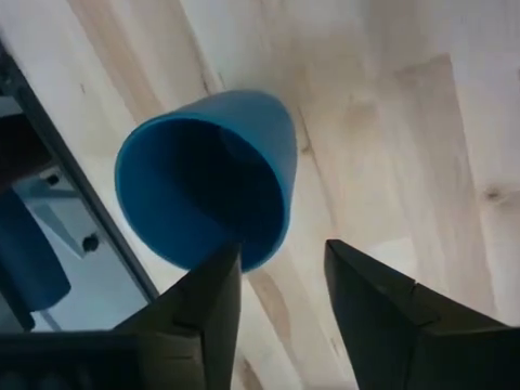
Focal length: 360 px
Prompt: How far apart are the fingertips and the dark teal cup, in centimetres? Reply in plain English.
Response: 13.8 cm, roughly.

